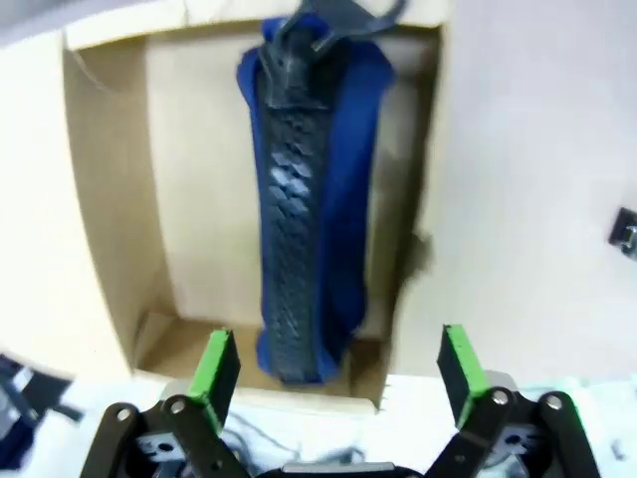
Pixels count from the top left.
1. How much farther from the viewer is the box near (x=104, y=199) than the navy pouch near (x=305, y=199)? Answer in a sentence.
That's about 0.058 m.
2. How much farther from the viewer is the spot at pixel (x=597, y=222) than the spot at pixel (x=205, y=392)? Answer in a sentence.
That's about 0.128 m.
3. How much farther from the viewer is the spot at pixel (x=222, y=229) than the spot at pixel (x=278, y=144)? Answer in a sentence.
That's about 0.135 m.
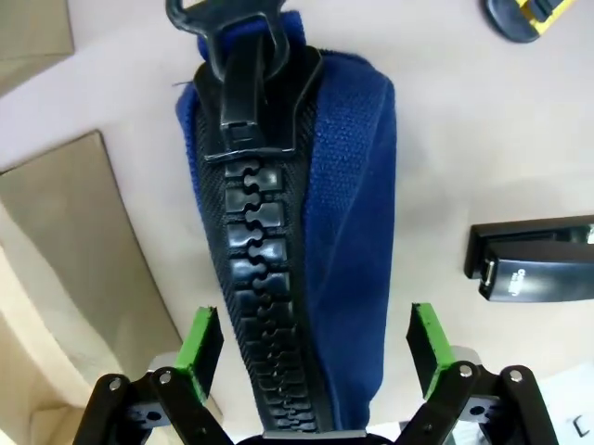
4. How much farther from the viewer is the spot at pixel (x=561, y=171) than the spot at pixel (x=235, y=235)? Answer in a sentence.
That's about 0.080 m.
5. How much farther from the viewer is the spot at pixel (x=447, y=359) than the spot at pixel (x=322, y=86)? Answer in a sentence.
That's about 0.021 m.
6. How much farther from the viewer is the spot at pixel (x=114, y=197) than the pouch near (x=306, y=213)? Answer in a sentence.
That's about 0.081 m.
